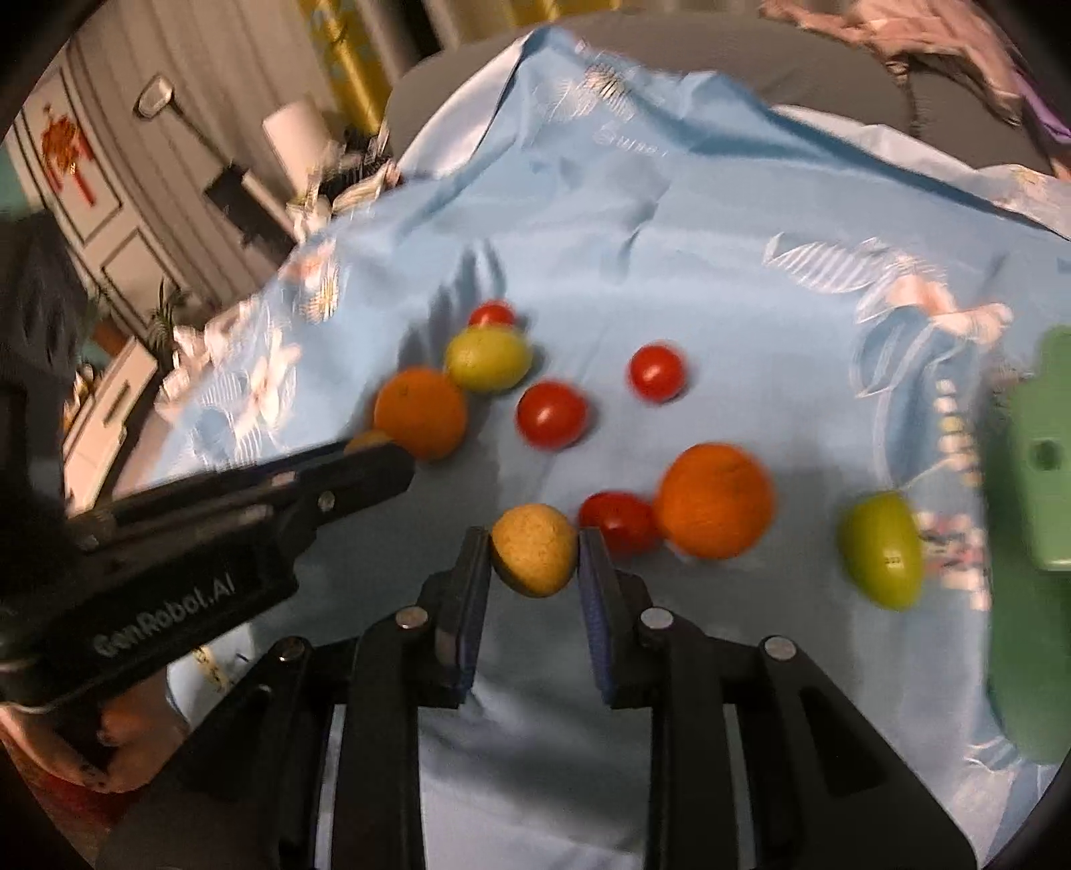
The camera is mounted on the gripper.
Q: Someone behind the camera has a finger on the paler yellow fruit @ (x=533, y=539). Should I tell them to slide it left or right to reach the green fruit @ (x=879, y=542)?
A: right
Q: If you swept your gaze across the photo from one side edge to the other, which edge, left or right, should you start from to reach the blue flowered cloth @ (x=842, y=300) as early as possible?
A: right
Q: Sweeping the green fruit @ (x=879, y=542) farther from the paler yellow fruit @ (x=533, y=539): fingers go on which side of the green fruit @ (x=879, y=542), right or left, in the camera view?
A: left
